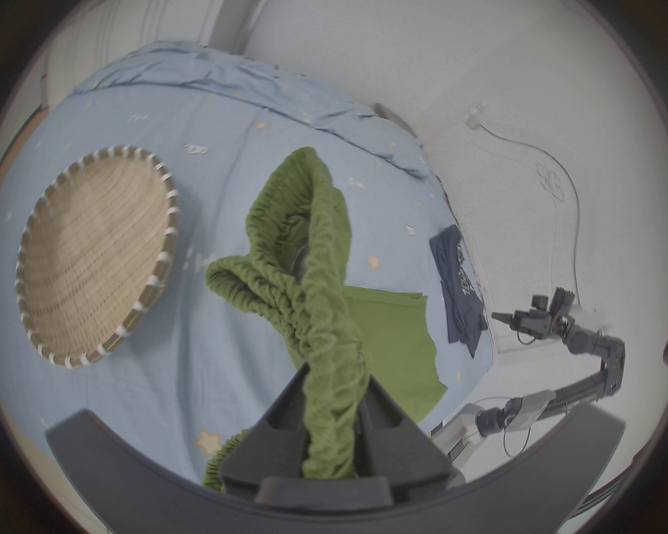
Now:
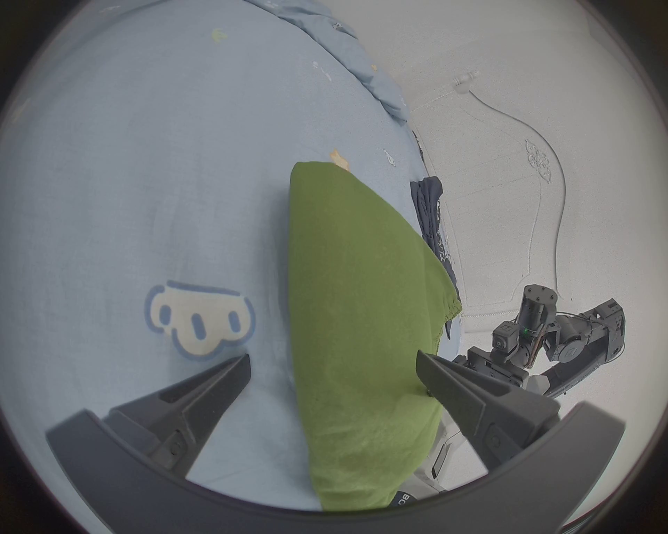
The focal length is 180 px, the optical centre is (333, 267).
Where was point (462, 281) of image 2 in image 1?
[494, 307]
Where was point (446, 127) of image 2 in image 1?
[464, 166]
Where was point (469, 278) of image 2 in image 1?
[499, 303]
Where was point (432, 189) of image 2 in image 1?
[451, 238]
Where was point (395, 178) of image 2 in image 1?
[414, 247]
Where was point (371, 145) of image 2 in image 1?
[394, 231]
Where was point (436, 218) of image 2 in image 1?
[456, 261]
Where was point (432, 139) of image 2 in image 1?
[454, 179]
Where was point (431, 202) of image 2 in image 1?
[450, 249]
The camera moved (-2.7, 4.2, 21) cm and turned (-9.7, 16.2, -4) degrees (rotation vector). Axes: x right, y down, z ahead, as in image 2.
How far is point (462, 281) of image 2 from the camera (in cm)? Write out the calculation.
Match in image 1: (494, 307)
Lens distortion: too large to triangulate
Depth ~ 69.4 cm
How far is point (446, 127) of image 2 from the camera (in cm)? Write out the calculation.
Match in image 1: (464, 166)
Lens distortion: too large to triangulate
Depth ~ 72.8 cm
